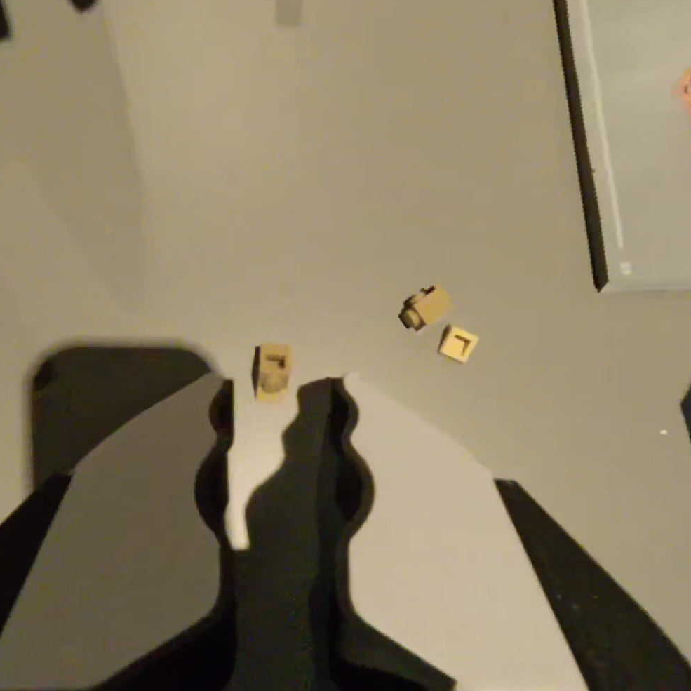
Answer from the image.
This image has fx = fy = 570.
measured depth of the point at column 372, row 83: 18 centimetres
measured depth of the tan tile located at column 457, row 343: 16 centimetres
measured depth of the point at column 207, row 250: 16 centimetres
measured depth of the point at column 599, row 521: 16 centimetres
